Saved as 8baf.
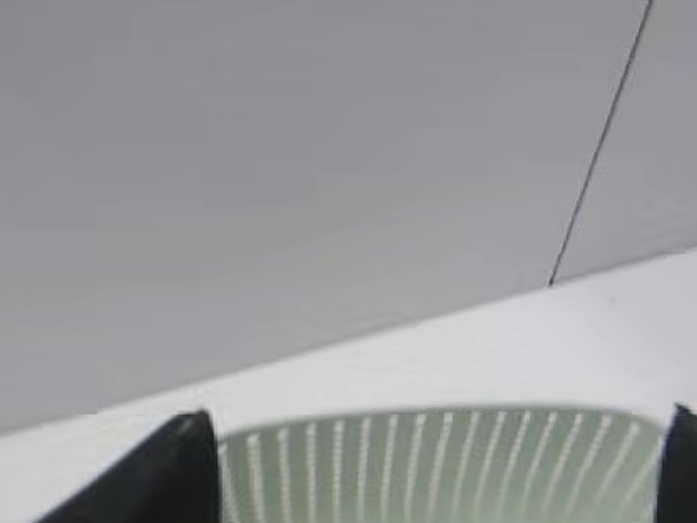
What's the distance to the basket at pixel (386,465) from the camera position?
38.0 cm
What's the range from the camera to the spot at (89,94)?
33.1 cm
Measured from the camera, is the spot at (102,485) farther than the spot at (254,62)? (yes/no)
no
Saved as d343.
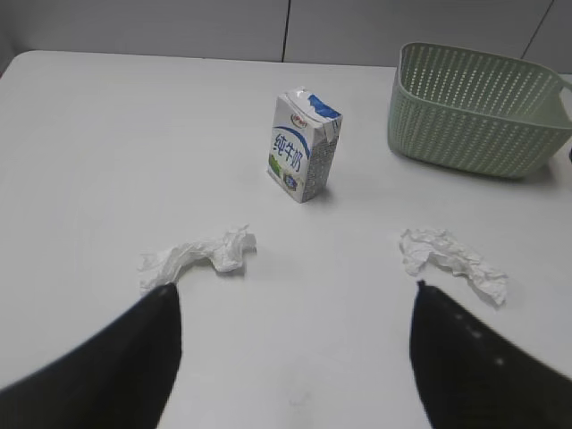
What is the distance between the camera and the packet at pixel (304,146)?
42.7 cm
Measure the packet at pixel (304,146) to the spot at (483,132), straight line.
20.1 cm
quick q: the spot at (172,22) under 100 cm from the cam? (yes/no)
yes
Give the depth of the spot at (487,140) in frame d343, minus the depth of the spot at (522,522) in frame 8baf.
9.2 cm
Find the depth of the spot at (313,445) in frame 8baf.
35.3 cm
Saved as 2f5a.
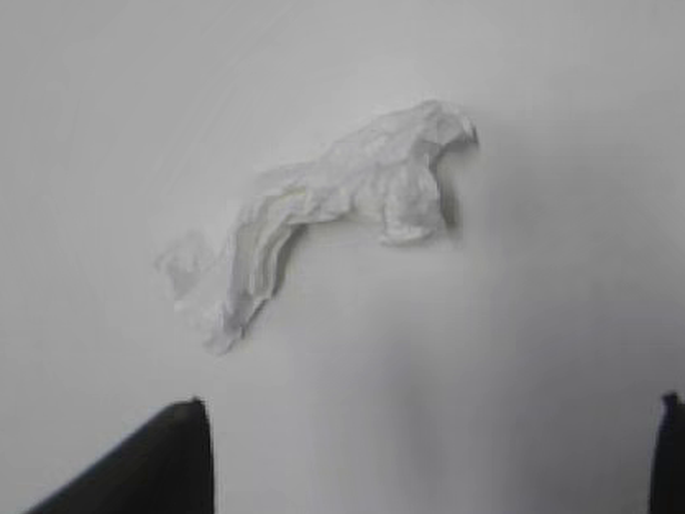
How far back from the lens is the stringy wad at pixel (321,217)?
25.1 cm
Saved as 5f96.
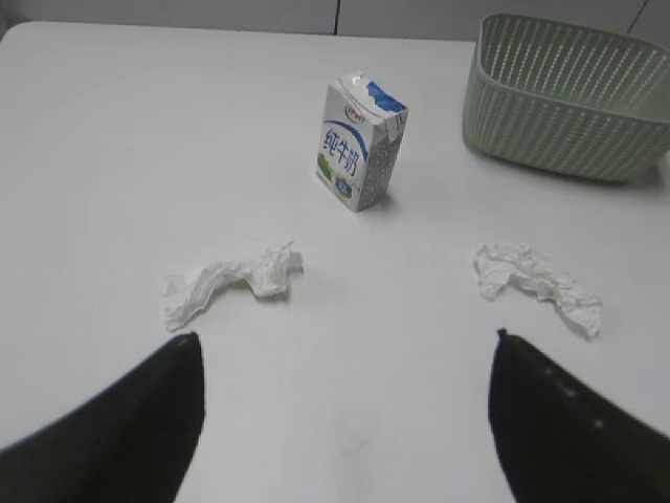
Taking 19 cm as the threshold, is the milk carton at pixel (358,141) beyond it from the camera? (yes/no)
yes
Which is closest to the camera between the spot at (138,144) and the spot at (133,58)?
the spot at (138,144)
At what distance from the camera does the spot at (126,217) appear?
43.3 cm
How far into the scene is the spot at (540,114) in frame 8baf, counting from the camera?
44.2 cm
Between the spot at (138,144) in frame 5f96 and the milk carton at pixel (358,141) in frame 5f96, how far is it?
22.0 cm
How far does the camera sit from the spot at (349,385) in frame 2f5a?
26.1 cm
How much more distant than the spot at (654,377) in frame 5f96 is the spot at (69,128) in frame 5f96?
11.2 cm
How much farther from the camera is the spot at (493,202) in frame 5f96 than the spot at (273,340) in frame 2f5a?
22.2 cm
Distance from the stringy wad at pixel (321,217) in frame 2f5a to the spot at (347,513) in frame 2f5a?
9.6 cm
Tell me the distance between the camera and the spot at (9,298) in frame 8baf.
38.9 cm
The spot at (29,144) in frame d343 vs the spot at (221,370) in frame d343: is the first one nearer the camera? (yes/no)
no
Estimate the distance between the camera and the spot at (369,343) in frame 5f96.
37.9 cm
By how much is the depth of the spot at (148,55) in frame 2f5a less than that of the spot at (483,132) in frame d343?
20.8 cm
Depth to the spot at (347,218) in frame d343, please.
46.5 cm
